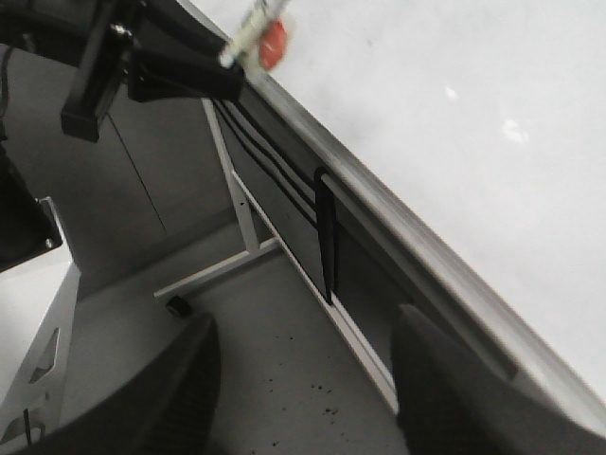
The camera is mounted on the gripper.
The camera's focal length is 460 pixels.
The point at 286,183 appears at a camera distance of 0.666m.
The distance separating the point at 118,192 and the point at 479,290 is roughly 1.125m.
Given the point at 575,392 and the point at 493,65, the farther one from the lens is the point at 493,65.
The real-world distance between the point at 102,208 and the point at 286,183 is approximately 0.769m.
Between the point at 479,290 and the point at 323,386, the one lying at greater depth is the point at 323,386.
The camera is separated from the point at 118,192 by 1.227m.
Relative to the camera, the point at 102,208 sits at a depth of 1.239m.
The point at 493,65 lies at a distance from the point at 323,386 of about 0.989m.
